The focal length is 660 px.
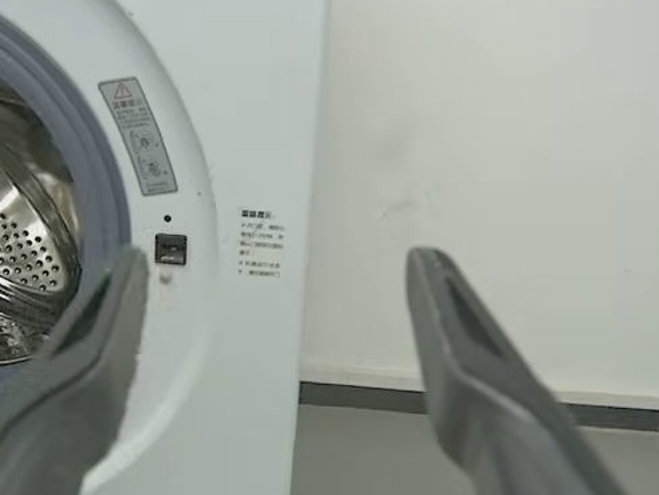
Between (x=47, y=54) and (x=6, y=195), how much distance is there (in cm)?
47.4

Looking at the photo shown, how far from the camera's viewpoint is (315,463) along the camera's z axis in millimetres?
1031

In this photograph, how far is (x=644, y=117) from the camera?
3.316 ft

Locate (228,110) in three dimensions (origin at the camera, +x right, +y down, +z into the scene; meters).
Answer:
(-0.066, -0.088, 0.419)

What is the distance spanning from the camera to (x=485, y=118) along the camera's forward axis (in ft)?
3.327

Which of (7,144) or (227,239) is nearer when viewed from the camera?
(227,239)

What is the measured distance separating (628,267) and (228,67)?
875 mm

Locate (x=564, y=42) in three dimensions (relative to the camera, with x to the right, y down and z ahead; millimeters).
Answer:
(330, -293, 975)

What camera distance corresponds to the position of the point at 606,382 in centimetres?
116.6

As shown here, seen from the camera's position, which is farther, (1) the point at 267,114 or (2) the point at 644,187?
(2) the point at 644,187

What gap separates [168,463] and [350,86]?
0.655 m

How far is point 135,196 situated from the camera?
0.458 meters

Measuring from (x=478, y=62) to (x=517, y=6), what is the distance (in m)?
0.091

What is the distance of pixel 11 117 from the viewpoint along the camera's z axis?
79.7cm

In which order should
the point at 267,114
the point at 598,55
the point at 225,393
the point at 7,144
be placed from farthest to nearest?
the point at 598,55 → the point at 7,144 → the point at 225,393 → the point at 267,114

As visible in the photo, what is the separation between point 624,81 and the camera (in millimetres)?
992

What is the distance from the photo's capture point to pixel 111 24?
416 mm

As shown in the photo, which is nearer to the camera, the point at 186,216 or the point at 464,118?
the point at 186,216

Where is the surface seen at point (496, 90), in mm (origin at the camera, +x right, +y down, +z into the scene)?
(240, -231, 1000)

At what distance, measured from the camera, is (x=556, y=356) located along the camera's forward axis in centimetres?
114.9

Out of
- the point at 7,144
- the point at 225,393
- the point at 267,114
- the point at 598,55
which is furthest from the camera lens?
the point at 598,55

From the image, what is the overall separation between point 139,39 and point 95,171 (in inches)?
3.82

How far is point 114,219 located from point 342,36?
0.608 m
